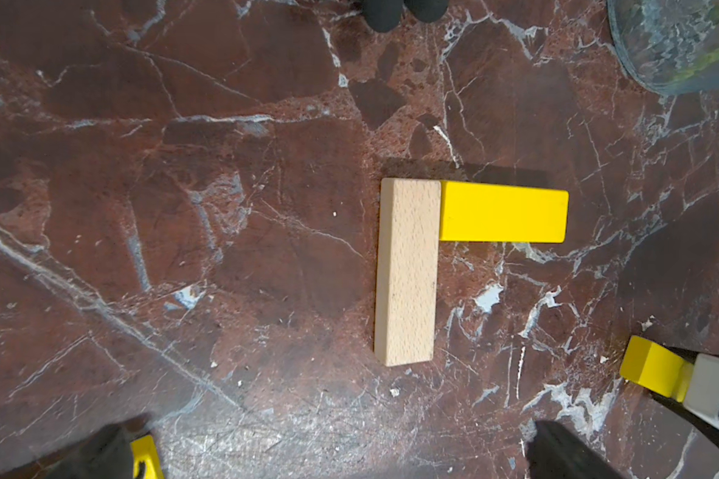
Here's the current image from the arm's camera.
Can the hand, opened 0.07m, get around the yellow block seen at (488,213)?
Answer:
Yep
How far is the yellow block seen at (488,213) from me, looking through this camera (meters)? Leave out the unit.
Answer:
0.224
